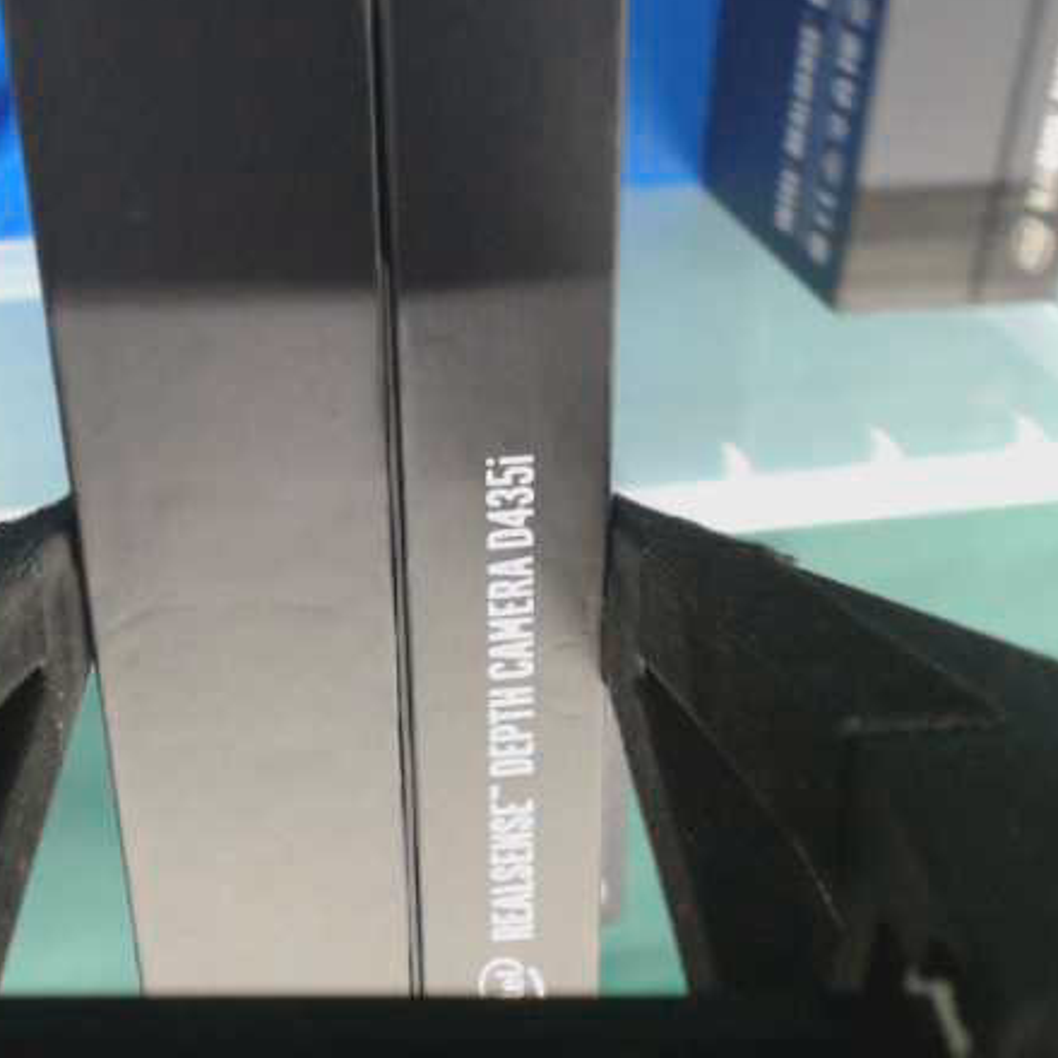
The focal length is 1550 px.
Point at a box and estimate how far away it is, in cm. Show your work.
Position in the image: (330, 385)
Edge pixels: (68, 450), (609, 450)
Size in the image = 609 − 68 = 541 px
Physical size ≈ 5.1 cm
Depth = focal length × physical size / size in the image = 1550 × 5.1 / 541 = 14.6 cm
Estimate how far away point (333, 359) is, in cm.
14.4
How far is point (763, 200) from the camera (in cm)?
37.0
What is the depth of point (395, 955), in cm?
17.2
